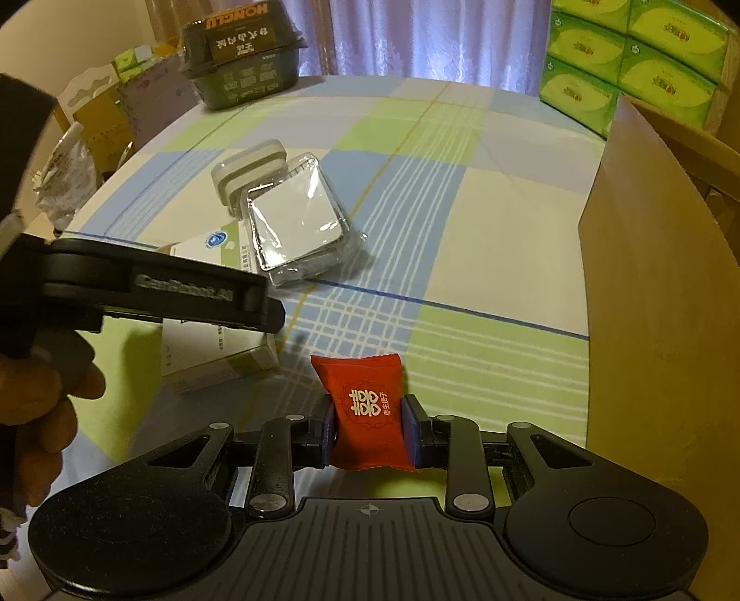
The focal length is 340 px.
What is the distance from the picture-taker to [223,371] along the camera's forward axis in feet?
0.619

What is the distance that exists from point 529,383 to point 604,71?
0.436 meters

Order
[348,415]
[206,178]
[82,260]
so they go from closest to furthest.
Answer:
[82,260] → [348,415] → [206,178]

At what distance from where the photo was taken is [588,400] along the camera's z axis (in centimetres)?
17.3

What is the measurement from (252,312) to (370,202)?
0.176m

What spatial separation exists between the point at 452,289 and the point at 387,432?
128 mm

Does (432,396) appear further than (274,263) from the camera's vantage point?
No

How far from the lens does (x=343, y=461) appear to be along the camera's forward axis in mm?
122

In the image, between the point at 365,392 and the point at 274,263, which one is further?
the point at 274,263

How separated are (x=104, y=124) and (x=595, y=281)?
1.306m

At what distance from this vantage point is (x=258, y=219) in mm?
222

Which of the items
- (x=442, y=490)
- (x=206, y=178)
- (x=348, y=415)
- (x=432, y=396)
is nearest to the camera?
(x=348, y=415)

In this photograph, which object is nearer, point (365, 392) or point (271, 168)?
point (365, 392)

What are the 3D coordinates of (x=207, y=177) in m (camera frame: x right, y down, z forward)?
(-0.182, -0.162, 0.341)

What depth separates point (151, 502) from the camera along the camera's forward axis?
4.9 centimetres

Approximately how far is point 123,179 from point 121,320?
29.3 centimetres

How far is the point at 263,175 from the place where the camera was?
0.813 feet

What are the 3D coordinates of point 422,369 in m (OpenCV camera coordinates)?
(0.032, 0.028, 0.196)

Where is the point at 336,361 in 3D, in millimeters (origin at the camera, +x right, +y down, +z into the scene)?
(-13, 18, 148)

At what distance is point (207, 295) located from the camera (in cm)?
13.1

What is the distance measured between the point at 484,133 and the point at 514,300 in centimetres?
24.7

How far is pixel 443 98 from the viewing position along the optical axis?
0.417m

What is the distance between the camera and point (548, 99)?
39.9 cm
